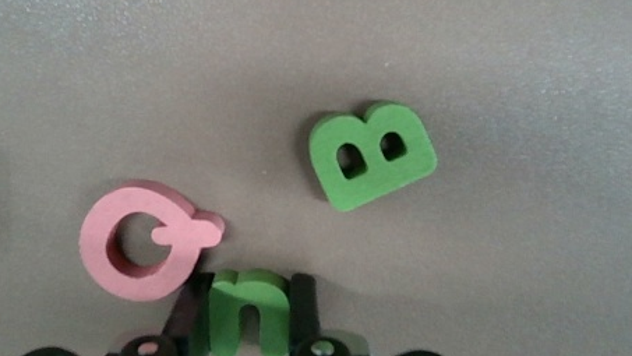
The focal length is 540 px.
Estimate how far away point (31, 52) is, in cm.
15.0
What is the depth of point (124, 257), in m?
0.155
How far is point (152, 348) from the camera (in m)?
0.118
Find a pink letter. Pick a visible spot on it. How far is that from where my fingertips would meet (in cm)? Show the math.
Where the fingertips would meet: pixel (248, 327), depth ≈ 16.4 cm
Pink letter: pixel (189, 229), depth ≈ 14.8 cm
Ahead = object depth − fingertip depth = 14.8 − 16.4 = -1.6 cm
Right of the fingertips ≈ -1.5 cm
Down from the fingertips ≈ -3.3 cm
Straight-line distance = √(ahead² + right² + down²) = √((-1.6)² + (-1.5)² + (-3.3)²) = 4.0 cm
